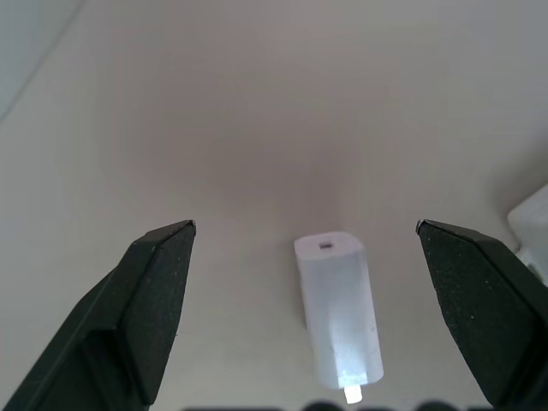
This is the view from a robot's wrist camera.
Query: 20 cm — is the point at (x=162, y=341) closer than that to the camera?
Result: Yep.
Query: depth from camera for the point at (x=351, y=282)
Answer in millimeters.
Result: 116 mm.
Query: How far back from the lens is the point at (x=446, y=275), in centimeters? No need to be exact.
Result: 9 cm.
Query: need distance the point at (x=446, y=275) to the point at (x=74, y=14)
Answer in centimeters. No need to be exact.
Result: 18 cm.
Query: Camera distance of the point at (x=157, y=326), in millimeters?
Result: 71 mm.
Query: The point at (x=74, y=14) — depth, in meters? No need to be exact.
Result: 0.14 m.
